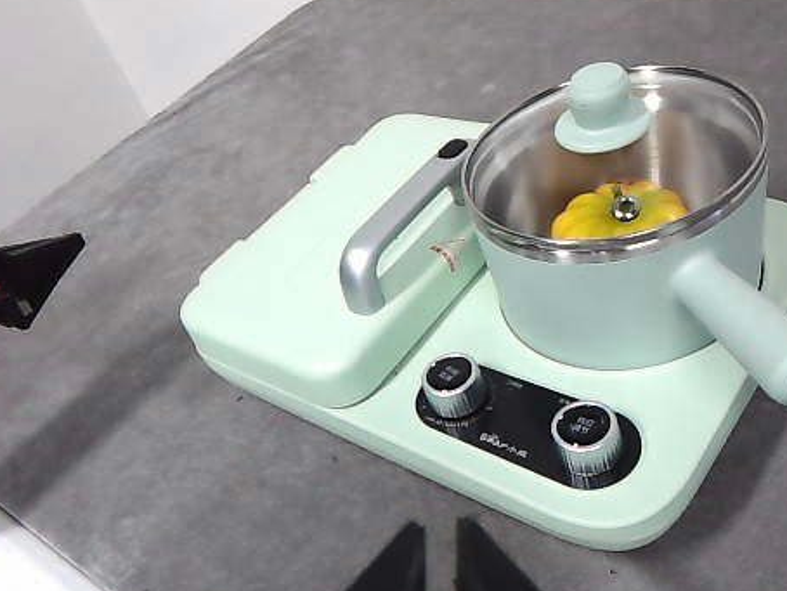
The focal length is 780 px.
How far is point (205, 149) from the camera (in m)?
0.878
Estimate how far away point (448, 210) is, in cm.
49.5
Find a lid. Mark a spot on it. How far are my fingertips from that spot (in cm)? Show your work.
Where the fingertips would meet: at (443, 547), depth ≈ 12.3 cm
Lid: at (605, 111), depth ≈ 38.7 cm
Ahead = object depth − fingertip depth = 38.7 − 12.3 = 26.4 cm
Right of the fingertips ≈ 8.2 cm
Down from the fingertips ≈ -15.2 cm
Straight-line distance = √(ahead² + right² + down²) = √(26.4² + 8.2² + (-15.2)²) = 31.5 cm
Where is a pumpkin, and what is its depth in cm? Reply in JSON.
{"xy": [617, 210], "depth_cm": 41.4}
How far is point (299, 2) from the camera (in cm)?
116.2
